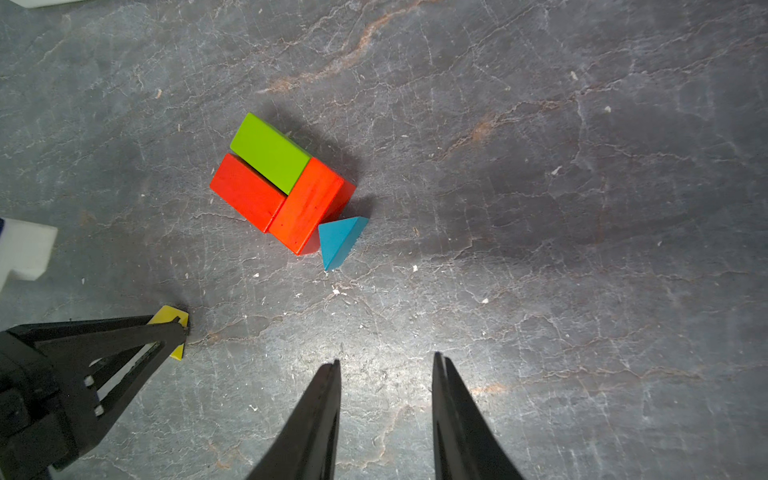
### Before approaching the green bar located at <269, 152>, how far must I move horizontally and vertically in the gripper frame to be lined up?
left: 8.0 centimeters; up: 4.9 centimeters

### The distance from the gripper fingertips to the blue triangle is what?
10.4 centimeters

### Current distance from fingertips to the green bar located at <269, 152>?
16.5 centimeters

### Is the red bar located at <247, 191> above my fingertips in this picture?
yes

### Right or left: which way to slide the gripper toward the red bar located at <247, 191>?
left

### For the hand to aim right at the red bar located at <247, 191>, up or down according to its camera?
up

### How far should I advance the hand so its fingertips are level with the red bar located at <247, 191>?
12.6 centimeters

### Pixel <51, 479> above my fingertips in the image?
no

